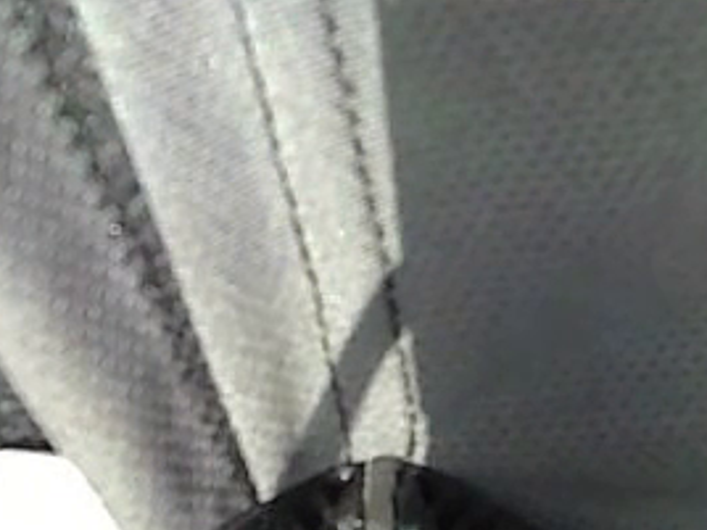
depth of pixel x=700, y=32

~10.4 cm

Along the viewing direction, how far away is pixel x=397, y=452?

~12.8 cm

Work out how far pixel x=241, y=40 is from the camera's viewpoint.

~11.1 cm

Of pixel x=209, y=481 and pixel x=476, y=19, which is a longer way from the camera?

pixel x=209, y=481

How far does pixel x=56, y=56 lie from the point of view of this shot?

~11.4 cm

